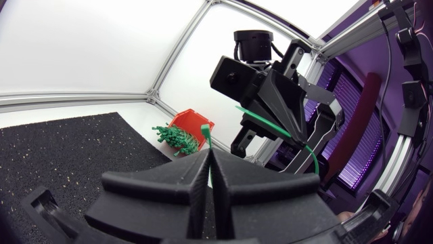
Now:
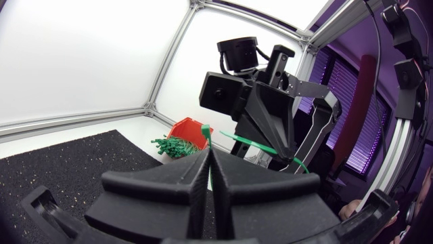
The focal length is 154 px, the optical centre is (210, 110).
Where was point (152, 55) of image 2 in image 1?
[162, 43]
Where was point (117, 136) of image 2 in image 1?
[117, 119]
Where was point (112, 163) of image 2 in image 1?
[110, 146]
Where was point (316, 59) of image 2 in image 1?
[324, 69]
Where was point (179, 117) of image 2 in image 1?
[181, 108]
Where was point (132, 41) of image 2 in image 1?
[145, 26]
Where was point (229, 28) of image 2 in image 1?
[242, 25]
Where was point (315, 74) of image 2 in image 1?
[320, 84]
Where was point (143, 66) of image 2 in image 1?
[151, 52]
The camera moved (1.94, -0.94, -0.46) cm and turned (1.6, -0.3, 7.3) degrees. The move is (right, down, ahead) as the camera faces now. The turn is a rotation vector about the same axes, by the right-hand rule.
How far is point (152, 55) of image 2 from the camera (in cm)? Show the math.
In image 1: (162, 43)
Lens distortion: too large to triangulate
Depth ~ 74.8 cm
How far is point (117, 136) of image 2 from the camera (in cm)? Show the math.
In image 1: (117, 119)
Lens distortion: too large to triangulate
Depth ~ 48.8 cm
